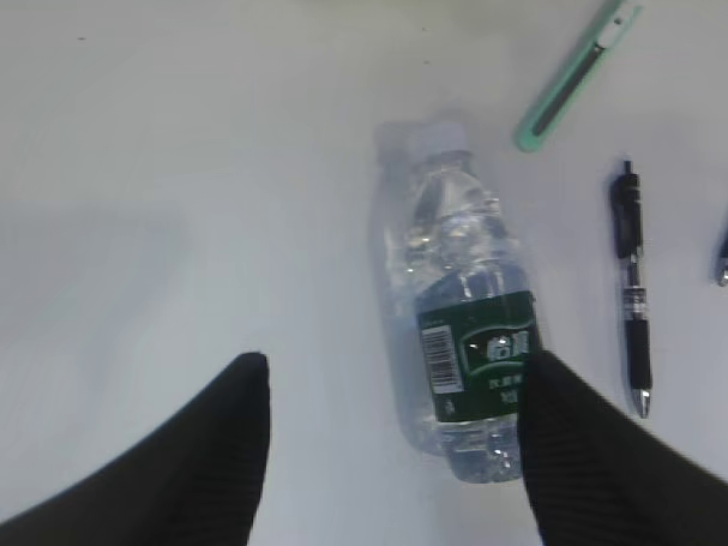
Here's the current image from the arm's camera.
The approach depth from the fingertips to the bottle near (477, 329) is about 13.9 cm.
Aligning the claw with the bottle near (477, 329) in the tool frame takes 4.0 cm right and 6.5 cm down.
